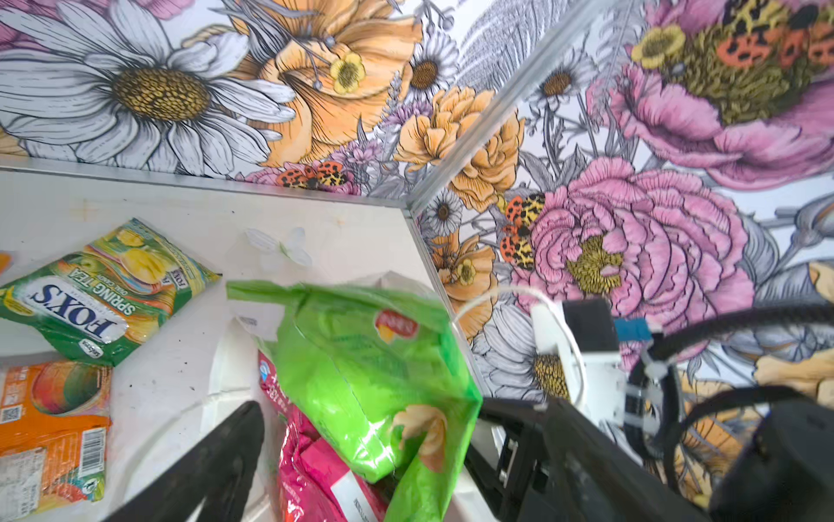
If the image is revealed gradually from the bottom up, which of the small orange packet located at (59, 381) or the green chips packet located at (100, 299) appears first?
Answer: The small orange packet
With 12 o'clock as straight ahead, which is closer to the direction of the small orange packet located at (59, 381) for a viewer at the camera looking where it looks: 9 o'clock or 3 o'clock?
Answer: 9 o'clock
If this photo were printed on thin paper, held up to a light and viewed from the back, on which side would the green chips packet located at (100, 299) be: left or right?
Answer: Right
